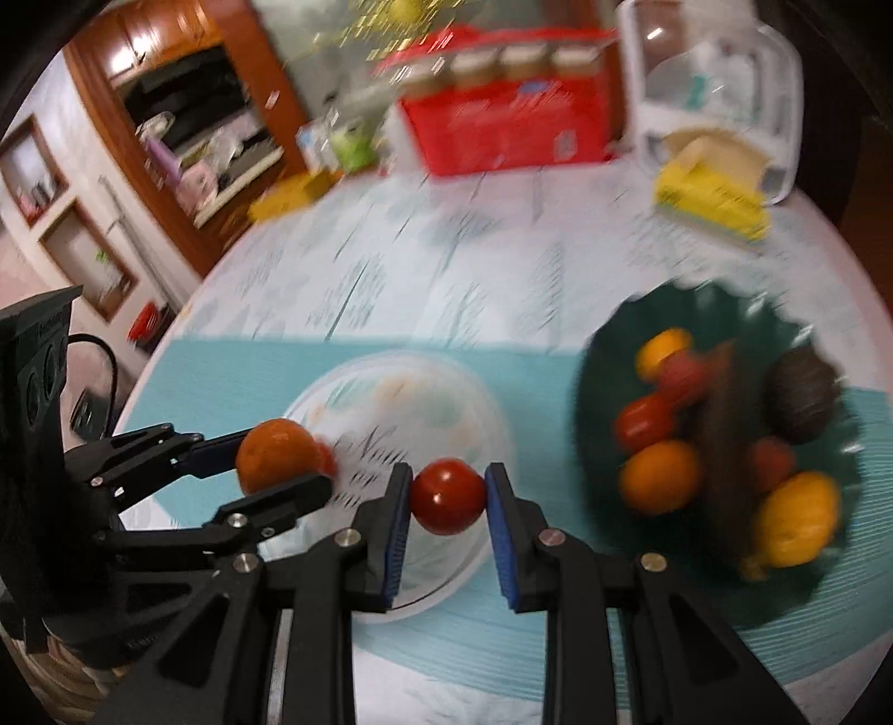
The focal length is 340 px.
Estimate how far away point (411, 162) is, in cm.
51.1
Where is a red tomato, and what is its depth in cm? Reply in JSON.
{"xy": [447, 494], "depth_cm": 11.1}
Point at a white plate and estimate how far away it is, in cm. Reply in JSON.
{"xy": [385, 409], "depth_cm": 25.1}
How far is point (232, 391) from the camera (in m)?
0.317
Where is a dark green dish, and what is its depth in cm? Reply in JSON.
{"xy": [708, 310], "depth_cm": 20.1}
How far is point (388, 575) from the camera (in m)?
0.071
